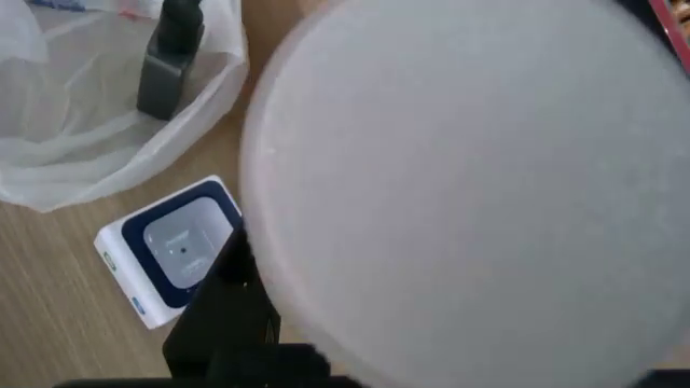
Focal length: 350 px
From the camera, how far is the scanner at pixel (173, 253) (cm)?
~28.5 cm
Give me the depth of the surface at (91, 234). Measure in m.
~0.311 m
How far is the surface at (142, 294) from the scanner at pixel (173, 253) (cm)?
~4.0 cm
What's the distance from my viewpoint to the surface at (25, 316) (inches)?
~11.0 in
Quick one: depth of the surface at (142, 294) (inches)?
~11.1 in
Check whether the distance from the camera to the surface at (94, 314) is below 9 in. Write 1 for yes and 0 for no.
0
